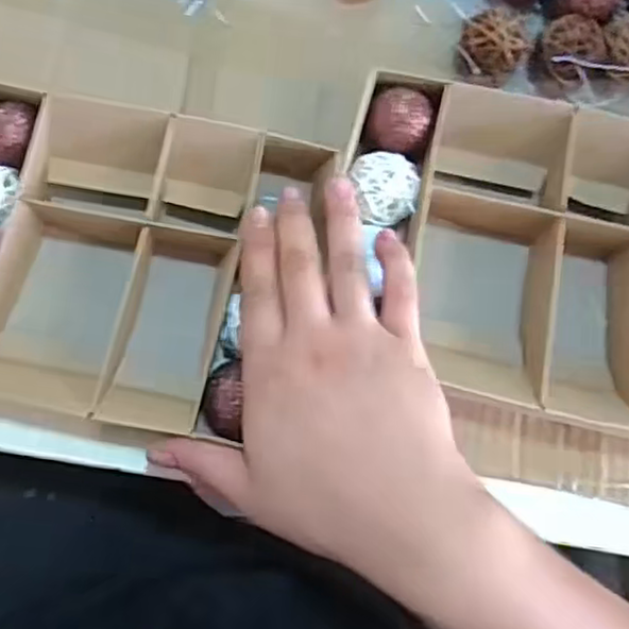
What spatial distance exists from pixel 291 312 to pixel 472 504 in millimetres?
111

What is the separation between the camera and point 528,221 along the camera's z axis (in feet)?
1.36

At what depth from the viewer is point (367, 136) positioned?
0.40 meters

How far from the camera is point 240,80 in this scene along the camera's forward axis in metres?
0.43

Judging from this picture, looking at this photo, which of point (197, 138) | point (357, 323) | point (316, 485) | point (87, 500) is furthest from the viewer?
point (87, 500)

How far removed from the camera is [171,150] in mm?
376

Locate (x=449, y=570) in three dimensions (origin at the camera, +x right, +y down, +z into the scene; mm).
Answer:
(50, 96, 290)

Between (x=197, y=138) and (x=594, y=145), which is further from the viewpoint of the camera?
(x=594, y=145)

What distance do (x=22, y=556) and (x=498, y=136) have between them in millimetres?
384

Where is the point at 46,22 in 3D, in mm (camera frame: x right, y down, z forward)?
(-168, -184, 421)

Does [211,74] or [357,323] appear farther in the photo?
[211,74]

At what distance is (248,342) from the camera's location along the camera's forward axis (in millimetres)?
342

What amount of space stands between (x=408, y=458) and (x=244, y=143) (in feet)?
0.60

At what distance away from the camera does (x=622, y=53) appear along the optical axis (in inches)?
16.71

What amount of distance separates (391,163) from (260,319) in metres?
0.12

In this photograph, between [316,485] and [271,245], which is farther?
[271,245]

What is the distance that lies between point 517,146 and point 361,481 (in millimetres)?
224

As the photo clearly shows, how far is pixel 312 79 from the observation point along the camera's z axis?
432 mm

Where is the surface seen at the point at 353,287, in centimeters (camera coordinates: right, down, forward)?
(1.8, -1.3, 34.8)

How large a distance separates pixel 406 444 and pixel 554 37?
0.874 feet

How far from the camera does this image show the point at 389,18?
0.44 metres

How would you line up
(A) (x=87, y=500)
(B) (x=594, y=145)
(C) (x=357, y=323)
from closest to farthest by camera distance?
(C) (x=357, y=323) < (B) (x=594, y=145) < (A) (x=87, y=500)

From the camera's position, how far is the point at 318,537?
0.30m
